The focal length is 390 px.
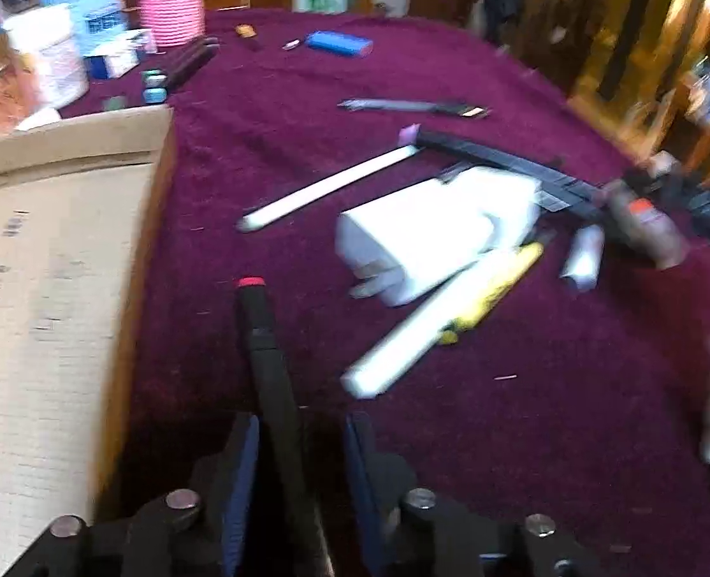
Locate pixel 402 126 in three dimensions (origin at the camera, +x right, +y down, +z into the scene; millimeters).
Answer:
(41, -130, 295)

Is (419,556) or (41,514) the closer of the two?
(419,556)

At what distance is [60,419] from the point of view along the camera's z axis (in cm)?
11.1

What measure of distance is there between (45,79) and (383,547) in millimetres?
418

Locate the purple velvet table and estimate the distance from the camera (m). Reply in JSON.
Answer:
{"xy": [527, 433], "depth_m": 0.147}

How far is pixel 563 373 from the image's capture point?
0.556ft

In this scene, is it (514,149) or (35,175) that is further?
(514,149)

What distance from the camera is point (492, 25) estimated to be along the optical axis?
2533 millimetres

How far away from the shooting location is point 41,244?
0.158 metres

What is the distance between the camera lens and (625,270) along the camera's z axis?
0.766 ft

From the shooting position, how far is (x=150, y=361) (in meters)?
0.139

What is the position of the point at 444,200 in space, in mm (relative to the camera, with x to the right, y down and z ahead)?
(45, -44, 190)

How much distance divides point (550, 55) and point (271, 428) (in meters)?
3.557

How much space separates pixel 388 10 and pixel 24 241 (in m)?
4.921

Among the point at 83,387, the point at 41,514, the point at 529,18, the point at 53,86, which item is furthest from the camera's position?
the point at 529,18

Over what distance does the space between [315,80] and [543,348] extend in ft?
1.004

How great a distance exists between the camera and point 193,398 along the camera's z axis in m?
0.133

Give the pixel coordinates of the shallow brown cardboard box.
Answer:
(151,248)

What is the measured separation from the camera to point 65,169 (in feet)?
0.614
